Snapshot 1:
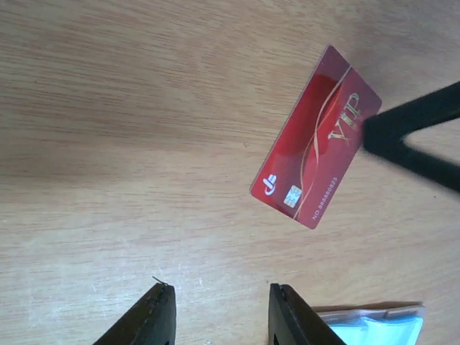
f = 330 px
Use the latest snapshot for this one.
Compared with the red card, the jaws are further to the left in the image.
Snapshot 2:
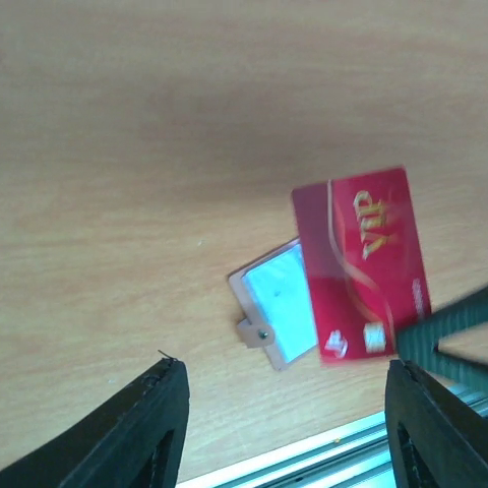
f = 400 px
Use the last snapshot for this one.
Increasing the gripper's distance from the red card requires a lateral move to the left.
